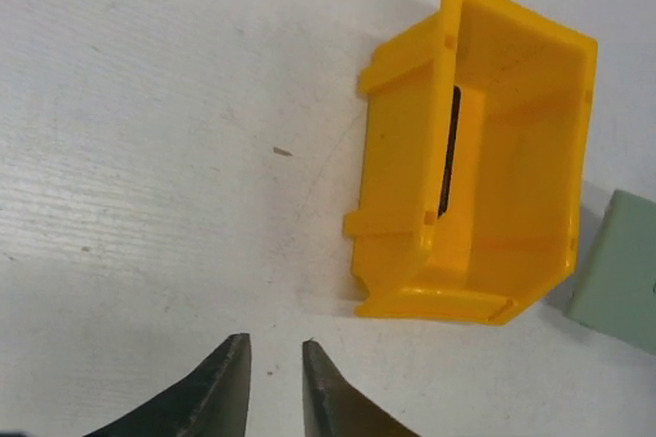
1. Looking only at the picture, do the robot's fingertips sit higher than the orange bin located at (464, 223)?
no
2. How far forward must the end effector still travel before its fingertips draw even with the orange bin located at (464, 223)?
18.6 cm
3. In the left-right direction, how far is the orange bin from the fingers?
right by 12.7 cm
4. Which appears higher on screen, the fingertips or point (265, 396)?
the fingertips
